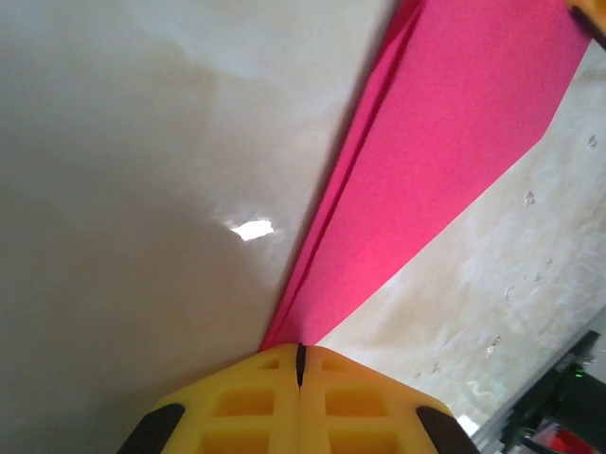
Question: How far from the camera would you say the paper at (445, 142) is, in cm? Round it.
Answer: Approx. 10 centimeters

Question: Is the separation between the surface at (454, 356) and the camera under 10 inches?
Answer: Yep

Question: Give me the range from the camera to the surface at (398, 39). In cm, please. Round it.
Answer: Approx. 7 centimeters

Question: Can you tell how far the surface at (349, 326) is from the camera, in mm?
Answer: Approx. 106 millimeters

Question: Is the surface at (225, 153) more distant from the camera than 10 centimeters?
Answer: Nope

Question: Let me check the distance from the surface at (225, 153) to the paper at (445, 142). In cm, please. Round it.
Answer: Approx. 6 centimeters

